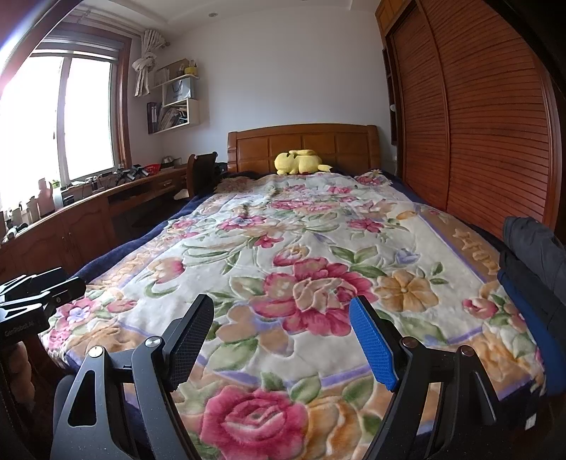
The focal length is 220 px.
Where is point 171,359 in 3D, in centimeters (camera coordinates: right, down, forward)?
(-4.4, 4.7, 6.8)

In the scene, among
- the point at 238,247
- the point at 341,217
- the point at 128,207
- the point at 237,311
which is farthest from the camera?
the point at 128,207

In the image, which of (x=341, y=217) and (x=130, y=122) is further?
(x=130, y=122)

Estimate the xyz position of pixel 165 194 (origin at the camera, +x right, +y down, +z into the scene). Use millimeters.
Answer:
(-1053, -396, 1724)

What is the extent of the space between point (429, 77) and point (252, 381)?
155.3cm

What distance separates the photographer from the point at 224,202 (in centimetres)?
133.0

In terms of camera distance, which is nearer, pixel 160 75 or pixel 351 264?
pixel 351 264

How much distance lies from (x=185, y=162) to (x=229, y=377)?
242.6 centimetres

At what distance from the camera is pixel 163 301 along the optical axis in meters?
0.457

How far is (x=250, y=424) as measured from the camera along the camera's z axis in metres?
0.197

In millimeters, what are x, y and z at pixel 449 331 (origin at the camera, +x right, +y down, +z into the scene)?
(295, 165, 282)

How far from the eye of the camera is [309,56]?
1588 millimetres

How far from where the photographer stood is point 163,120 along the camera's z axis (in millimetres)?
1830

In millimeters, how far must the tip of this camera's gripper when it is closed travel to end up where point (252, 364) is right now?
239

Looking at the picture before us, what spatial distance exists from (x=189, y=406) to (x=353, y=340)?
282 mm

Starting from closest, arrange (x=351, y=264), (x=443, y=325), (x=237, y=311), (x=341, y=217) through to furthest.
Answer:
(x=443, y=325) < (x=237, y=311) < (x=351, y=264) < (x=341, y=217)

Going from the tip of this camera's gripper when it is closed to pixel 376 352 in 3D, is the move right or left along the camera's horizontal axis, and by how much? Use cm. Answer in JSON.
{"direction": "right", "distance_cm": 4.0}

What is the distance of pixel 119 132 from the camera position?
1439 millimetres

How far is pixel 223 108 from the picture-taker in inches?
75.44

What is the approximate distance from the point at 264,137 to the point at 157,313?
1886 millimetres

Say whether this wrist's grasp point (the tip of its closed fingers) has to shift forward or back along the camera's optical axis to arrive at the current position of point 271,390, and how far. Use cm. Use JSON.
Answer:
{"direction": "forward", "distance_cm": 12.2}

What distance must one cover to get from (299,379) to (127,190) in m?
1.690

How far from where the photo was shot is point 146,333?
0.352 metres

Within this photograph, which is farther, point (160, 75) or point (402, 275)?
point (160, 75)

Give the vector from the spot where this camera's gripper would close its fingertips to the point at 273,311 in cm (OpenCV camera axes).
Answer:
(-2.1, 11.0, 29.9)

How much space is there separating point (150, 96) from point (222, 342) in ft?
8.511

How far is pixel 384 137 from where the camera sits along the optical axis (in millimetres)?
1816
